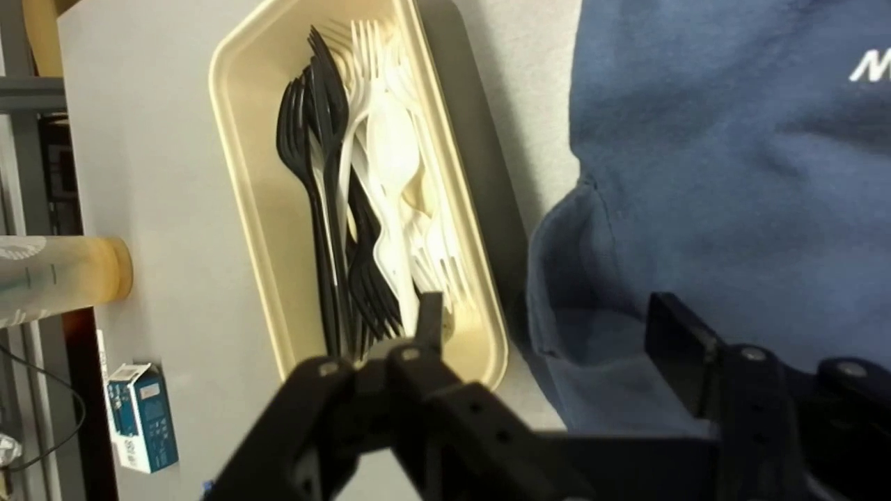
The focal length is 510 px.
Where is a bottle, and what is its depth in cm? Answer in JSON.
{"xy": [70, 275], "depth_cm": 45.9}
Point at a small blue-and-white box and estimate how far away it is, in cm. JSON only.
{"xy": [143, 418], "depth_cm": 46.4}
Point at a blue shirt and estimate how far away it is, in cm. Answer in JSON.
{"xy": [696, 174], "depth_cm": 17.8}
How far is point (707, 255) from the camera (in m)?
0.177
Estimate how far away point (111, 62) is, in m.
0.477
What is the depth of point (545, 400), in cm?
25.5
